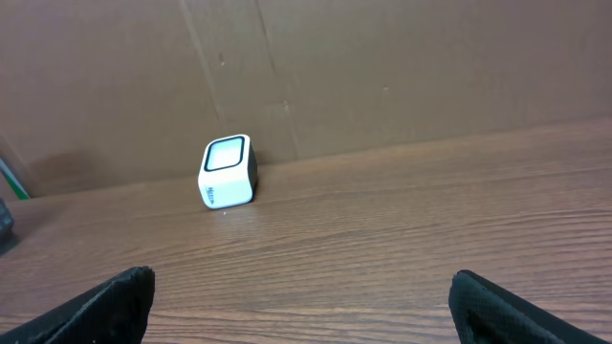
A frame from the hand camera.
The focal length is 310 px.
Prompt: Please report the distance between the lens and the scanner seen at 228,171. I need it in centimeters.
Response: Maybe 52.2 cm.

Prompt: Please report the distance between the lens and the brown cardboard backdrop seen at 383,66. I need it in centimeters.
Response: Maybe 54.3 cm.

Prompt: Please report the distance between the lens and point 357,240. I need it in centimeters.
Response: Maybe 38.6 cm.

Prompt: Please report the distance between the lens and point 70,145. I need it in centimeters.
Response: Maybe 76.9 cm.

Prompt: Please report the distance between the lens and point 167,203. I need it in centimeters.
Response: Maybe 61.5 cm.

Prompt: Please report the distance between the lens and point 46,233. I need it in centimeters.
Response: Maybe 62.1 cm.

